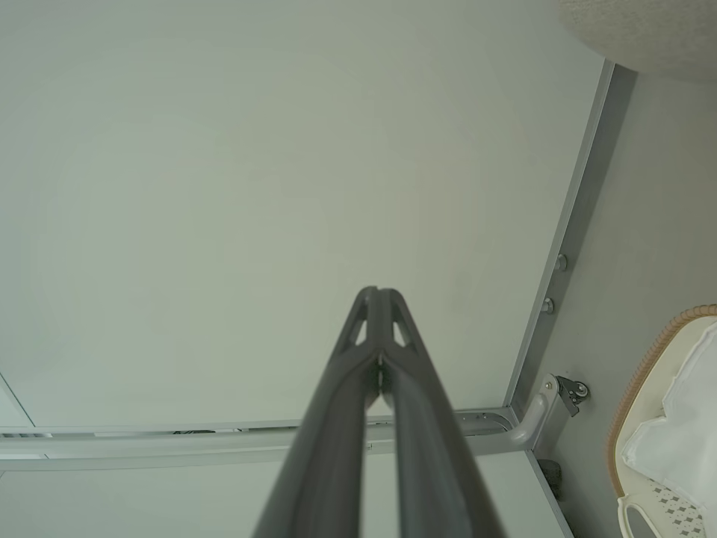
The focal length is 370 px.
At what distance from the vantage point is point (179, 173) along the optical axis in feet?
1.94

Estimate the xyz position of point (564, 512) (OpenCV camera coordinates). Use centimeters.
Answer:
(45.6, 54.0, 78.4)

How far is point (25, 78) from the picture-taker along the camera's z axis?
50.6cm

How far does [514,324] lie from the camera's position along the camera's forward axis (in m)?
0.79

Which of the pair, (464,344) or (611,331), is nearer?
(611,331)

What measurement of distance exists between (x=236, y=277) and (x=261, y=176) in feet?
0.66

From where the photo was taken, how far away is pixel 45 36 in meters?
0.48

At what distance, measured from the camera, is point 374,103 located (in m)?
0.56

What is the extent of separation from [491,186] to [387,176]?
0.19m

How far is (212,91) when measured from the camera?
0.54 m

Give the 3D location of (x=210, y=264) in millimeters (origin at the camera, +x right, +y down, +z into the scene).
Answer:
(-271, -7, 675)

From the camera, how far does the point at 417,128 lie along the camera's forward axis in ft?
1.91

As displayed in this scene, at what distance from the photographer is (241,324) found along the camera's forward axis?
0.74 metres

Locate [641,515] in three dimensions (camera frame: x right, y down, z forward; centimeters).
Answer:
(34.8, 30.4, 42.6)

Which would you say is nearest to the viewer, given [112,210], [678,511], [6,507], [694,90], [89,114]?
[678,511]

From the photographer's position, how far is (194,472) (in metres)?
0.76

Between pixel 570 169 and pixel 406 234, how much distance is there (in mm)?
306

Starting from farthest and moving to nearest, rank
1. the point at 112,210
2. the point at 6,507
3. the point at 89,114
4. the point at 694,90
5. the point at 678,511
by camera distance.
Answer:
the point at 6,507, the point at 112,210, the point at 89,114, the point at 694,90, the point at 678,511

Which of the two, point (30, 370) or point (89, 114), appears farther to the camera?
point (30, 370)

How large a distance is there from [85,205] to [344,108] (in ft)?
1.49

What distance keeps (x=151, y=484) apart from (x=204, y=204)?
58.0cm

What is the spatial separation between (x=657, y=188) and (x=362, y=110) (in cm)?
47.0
